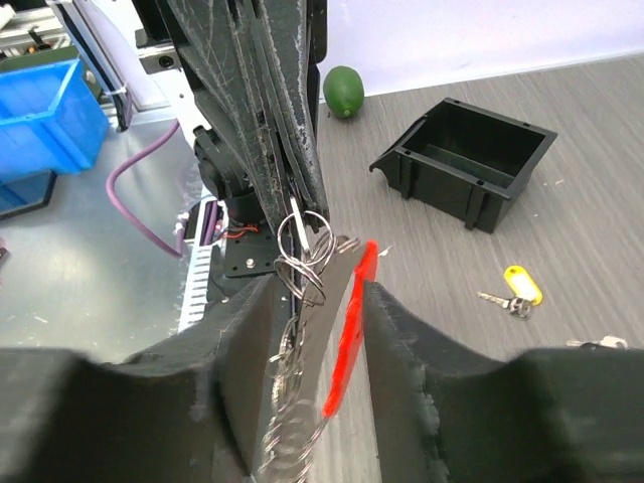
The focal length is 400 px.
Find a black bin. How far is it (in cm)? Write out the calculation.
Location: (465, 162)
Edge pixels: (435, 207), (483, 108)
Span in pixels = √((483 - 435)² + (207 - 108)²) = 110 px
Physical span ≈ 13.3 cm
Distance from the camera = focal length · physical span / span in pixels = 400 · 13.3 / 110 = 48.4 cm
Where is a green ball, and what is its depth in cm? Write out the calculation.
Location: (342, 91)
Edge pixels: (337, 67), (350, 116)
Span in pixels = √((350 - 337)² + (116 - 67)²) = 51 px
Physical span ≈ 7.6 cm
Distance from the camera = focal length · physical span / span in pixels = 400 · 7.6 / 51 = 59.6 cm
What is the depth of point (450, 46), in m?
0.675
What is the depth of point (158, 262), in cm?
50.1
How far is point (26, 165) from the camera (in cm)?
60.7
